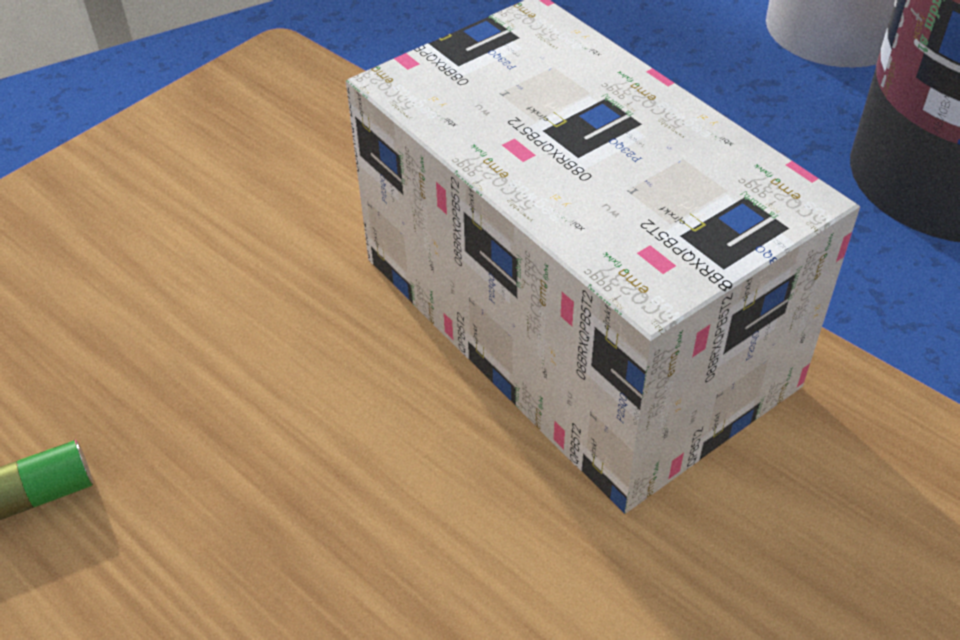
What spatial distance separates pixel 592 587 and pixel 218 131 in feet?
0.783

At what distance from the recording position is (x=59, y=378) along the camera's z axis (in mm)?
353

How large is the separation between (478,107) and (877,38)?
0.213 meters

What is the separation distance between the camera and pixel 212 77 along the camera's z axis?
45.9 centimetres

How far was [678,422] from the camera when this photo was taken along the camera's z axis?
0.300m

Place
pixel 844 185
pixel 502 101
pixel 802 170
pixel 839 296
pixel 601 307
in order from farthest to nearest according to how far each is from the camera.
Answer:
pixel 844 185, pixel 839 296, pixel 502 101, pixel 802 170, pixel 601 307

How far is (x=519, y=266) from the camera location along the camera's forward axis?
296mm

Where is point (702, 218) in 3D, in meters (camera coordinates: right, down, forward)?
(0.057, -0.026, 0.286)

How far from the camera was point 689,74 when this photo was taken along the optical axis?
456mm

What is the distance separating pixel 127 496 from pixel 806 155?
10.65 inches

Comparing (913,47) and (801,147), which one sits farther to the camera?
(801,147)

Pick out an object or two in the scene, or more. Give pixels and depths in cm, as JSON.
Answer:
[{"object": "box", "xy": [595, 240], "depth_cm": 28.2}]

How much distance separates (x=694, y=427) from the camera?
0.309 m

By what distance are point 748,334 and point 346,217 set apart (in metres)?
0.165

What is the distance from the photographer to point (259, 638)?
292mm

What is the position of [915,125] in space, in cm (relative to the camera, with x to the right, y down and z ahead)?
(14.4, -6.4, 36.9)

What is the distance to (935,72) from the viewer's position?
0.353 metres

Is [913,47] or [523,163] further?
[913,47]
